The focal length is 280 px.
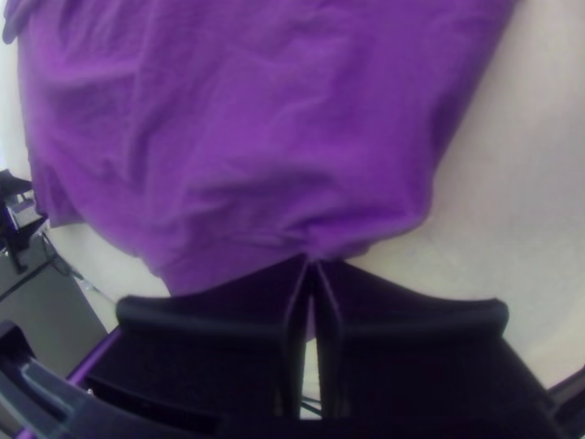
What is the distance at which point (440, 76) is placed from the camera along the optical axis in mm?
76

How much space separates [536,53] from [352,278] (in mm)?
114

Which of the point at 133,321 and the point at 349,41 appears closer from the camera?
the point at 133,321

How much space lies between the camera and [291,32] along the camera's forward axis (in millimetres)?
91

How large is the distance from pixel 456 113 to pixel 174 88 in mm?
129

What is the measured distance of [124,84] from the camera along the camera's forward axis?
5.20 inches

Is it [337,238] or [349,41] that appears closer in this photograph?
[349,41]

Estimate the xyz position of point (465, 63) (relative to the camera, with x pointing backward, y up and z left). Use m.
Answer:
(-0.071, 0.052, -0.059)

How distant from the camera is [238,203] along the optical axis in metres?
0.126

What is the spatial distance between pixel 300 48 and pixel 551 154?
0.118 m

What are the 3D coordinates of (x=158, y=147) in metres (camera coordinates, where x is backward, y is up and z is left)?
(-0.138, 0.037, 0.075)

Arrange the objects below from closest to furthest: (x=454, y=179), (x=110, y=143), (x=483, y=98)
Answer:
(x=483, y=98) < (x=454, y=179) < (x=110, y=143)

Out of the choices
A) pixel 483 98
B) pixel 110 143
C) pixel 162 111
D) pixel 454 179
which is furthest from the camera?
pixel 110 143

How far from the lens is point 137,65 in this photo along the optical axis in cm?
12.2

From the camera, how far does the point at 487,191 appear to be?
100 mm

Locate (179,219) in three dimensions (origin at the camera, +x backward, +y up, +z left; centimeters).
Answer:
(-14.3, -0.1, 6.1)

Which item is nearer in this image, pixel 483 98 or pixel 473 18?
pixel 473 18

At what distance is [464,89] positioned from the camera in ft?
0.255

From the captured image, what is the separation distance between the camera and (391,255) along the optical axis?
5.28 inches

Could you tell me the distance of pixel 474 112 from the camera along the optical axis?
0.289 ft

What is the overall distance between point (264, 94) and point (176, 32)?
0.060 metres

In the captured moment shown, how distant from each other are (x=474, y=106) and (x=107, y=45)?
0.213 m
